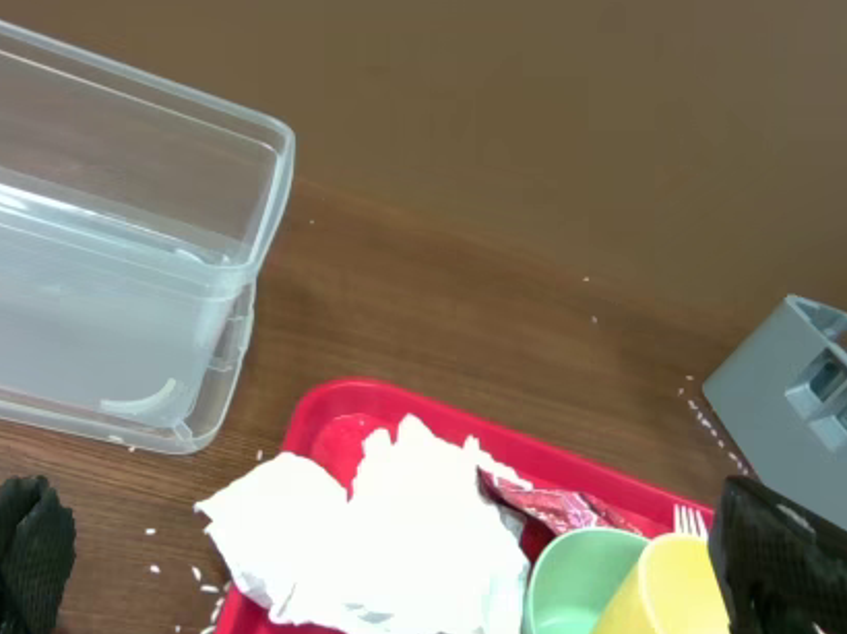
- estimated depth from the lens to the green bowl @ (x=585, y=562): 29.7cm
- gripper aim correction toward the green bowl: right by 8.7cm; down by 17.4cm
